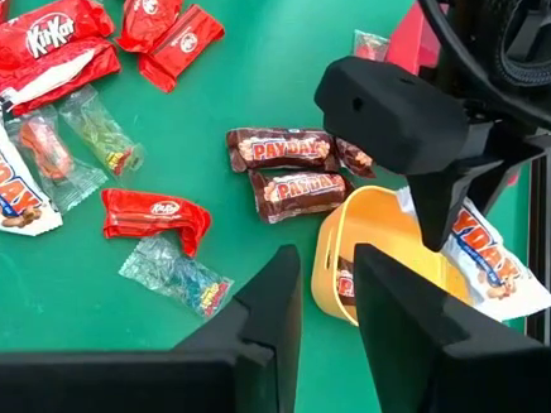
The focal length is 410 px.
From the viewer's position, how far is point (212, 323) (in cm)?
6.5

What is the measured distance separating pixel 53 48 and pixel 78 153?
80 mm

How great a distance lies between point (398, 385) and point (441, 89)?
0.175m

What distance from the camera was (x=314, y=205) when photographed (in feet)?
1.122

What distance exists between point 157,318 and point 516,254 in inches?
14.68

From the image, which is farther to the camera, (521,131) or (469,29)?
(521,131)

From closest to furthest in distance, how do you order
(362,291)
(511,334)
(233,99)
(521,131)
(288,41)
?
1. (511,334)
2. (362,291)
3. (521,131)
4. (233,99)
5. (288,41)

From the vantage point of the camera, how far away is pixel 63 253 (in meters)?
0.282

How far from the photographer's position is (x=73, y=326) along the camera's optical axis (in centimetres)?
27.4

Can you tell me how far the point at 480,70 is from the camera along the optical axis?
18.2 centimetres

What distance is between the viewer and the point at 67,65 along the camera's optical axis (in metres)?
0.297

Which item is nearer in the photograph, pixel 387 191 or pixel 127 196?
pixel 127 196

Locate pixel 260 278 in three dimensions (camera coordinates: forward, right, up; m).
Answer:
(0.083, -0.003, -0.014)

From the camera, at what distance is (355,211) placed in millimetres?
346

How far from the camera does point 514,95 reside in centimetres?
17.9

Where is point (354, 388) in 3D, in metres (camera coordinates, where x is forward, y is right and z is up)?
(0.333, 0.064, -0.148)

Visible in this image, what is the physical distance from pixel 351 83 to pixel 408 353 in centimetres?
13.2

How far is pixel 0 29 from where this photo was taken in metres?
0.286

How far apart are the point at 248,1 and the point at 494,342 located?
15.74 inches

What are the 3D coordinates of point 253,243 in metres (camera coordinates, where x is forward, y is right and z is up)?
(0.332, -0.018, -0.029)

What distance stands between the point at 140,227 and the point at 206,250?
0.177 ft

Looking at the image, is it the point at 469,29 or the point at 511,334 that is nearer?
the point at 511,334

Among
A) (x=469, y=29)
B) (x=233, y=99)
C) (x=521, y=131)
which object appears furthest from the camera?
(x=233, y=99)
